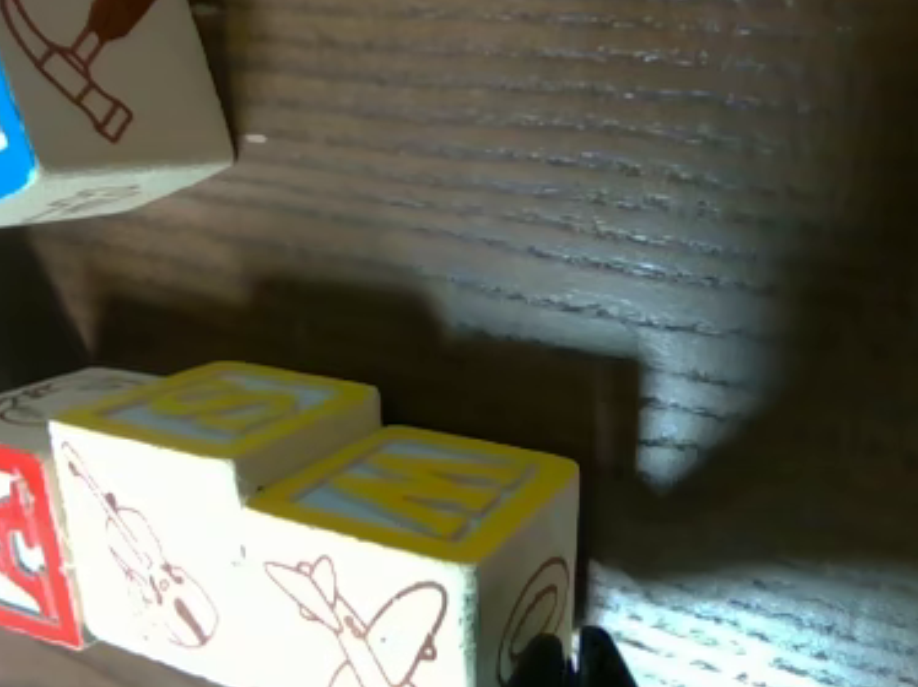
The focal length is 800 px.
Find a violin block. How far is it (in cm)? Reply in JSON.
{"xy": [170, 450], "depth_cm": 8.9}
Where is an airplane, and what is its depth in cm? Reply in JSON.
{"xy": [389, 644], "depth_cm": 8.3}
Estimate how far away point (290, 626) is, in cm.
8.8
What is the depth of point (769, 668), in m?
0.10
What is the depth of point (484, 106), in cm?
9.3
